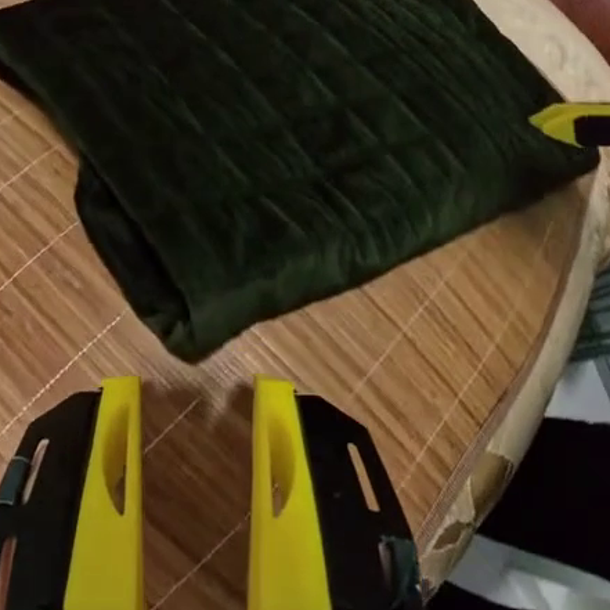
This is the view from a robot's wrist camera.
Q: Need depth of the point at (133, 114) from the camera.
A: about 24.0 centimetres
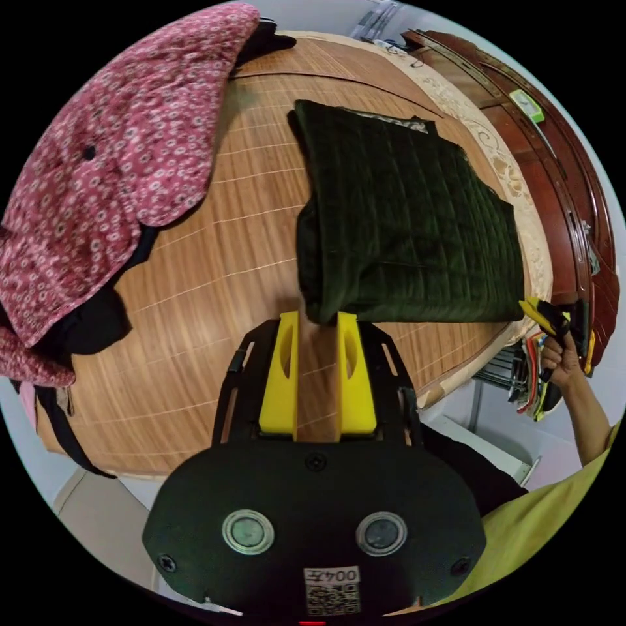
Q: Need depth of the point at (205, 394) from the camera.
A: about 21.4 centimetres
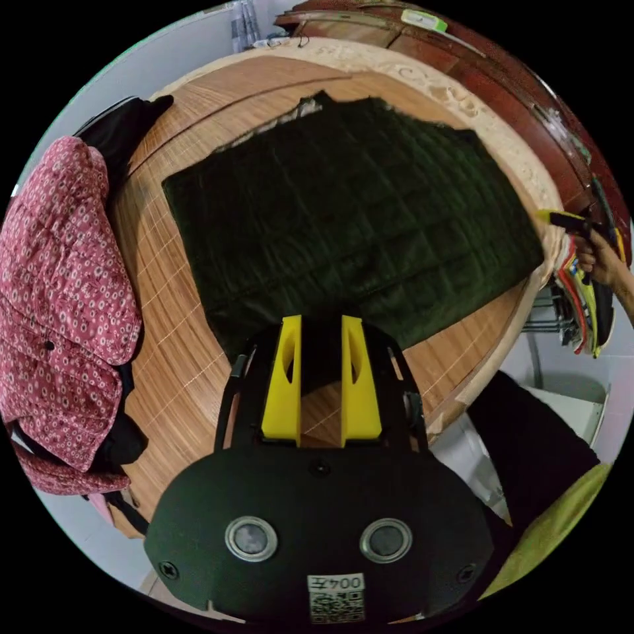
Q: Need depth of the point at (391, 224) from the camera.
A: about 20.2 centimetres
